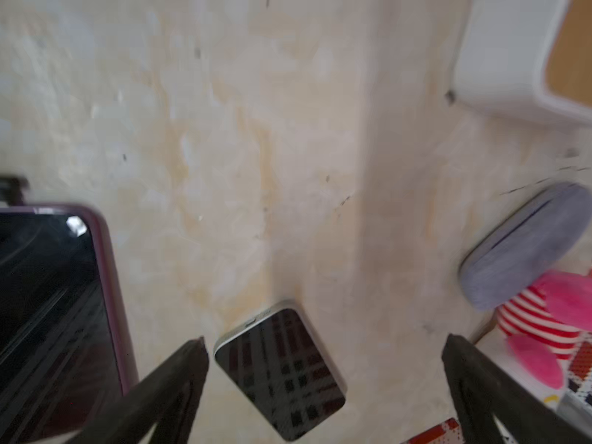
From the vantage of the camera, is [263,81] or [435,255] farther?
[435,255]

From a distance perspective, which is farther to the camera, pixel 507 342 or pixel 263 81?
pixel 507 342

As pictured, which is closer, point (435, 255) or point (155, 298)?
point (155, 298)

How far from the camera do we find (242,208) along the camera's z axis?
0.565 ft

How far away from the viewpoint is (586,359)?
37.1 cm

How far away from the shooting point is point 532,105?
0.469ft

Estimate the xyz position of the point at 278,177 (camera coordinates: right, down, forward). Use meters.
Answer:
(-0.011, -0.028, 0.171)

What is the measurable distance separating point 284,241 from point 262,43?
0.387ft

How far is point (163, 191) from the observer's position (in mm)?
157

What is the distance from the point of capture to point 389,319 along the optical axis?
25.0cm

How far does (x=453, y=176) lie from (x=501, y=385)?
0.186m

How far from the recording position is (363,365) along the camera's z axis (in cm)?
26.3

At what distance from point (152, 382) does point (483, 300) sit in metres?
0.279

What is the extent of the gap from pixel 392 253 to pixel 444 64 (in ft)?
0.476

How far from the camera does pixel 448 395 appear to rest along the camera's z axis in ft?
1.118

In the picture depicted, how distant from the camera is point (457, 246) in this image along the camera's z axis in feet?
0.786

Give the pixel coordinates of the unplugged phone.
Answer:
[279,371]

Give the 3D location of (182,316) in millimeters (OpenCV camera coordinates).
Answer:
(-80, 63, 188)
